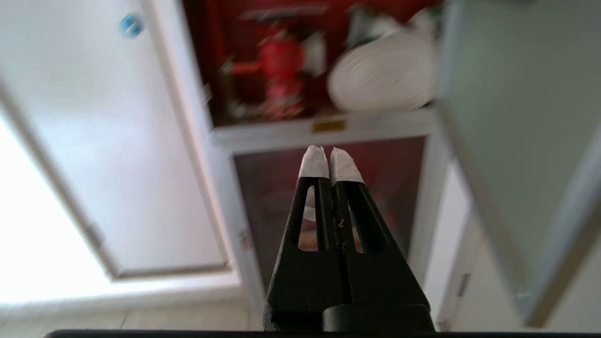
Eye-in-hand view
How far does the point at x=221, y=105 lie from the point of view of this shot, in inches? Just the number.
33.7
What depth does the camera see the point at x=200, y=305 at, in inches? Just the number.
57.6
Give me the range from the camera to the point at x=154, y=216. I need it in inches. Just the number.
48.8
